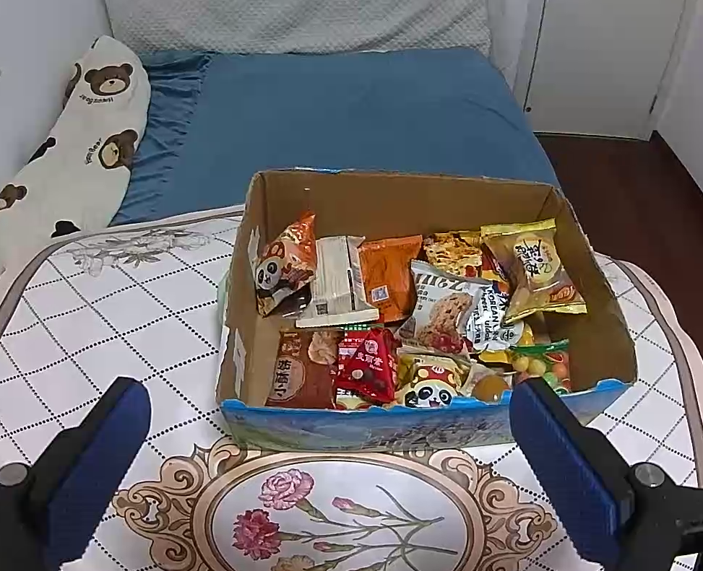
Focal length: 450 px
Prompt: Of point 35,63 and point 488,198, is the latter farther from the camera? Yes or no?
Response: No.

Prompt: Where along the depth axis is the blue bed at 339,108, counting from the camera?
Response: Approximately 127.3 cm.

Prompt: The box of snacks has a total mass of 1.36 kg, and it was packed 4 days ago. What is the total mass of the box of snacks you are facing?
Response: The box of snacks has a total mass of 1.36 kg.

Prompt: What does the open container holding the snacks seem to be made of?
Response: It seems to be made of cardboard.

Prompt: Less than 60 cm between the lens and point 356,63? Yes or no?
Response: No.

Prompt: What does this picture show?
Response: An open box full of packaged snacks sits on a patterned tablecloth between two gripper fingers, with a bed behind it.

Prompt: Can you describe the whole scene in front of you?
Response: An open box of assorted wrapped snacks rests on a table covered by a white cloth with a dotted diamond pattern and printed flowers. Behind it is a bed with a blue sheet and a pale, bear-print item on the left, and a white door and dark floor are at the upper right. Your two dark gripper fingers reach in from the lower corners.

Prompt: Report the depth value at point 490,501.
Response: Point 490,501 sits about 36.3 cm away.

